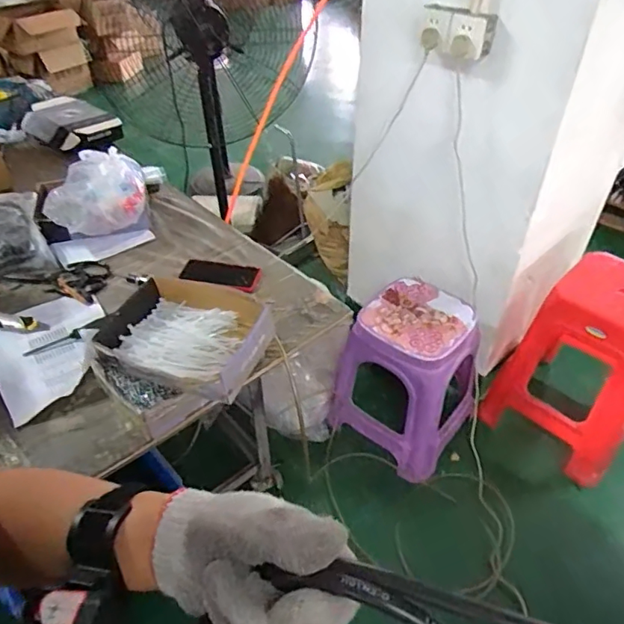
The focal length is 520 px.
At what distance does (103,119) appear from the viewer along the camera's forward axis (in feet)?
4.865

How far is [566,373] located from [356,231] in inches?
36.99

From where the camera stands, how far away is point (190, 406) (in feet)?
2.699

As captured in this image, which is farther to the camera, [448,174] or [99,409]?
[448,174]

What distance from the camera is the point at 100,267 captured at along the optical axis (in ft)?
3.644

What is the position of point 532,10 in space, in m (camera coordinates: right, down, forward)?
(0.499, -0.684, 1.177)

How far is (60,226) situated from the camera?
114.1 centimetres

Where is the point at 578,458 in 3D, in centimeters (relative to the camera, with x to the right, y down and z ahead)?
(79.2, 43.6, 154.9)

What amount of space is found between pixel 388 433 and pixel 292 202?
3.946 ft

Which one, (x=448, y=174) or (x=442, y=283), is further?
(x=442, y=283)

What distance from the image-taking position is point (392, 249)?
1848 mm

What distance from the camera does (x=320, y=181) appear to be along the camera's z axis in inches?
85.17

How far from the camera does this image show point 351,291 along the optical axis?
2028mm

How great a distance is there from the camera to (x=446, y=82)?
131.0cm

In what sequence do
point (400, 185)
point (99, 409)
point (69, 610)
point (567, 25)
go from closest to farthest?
point (69, 610) → point (99, 409) → point (567, 25) → point (400, 185)

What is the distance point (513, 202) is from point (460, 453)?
81.0cm

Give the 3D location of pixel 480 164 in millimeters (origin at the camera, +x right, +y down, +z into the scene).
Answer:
(486, -424, 1496)

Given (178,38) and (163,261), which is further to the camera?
(178,38)

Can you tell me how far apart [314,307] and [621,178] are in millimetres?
2166

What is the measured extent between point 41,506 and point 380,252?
5.253ft

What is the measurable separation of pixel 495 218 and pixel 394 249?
37.6cm

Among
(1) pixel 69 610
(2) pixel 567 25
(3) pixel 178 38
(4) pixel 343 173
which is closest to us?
(1) pixel 69 610

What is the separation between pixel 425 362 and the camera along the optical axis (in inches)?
53.00
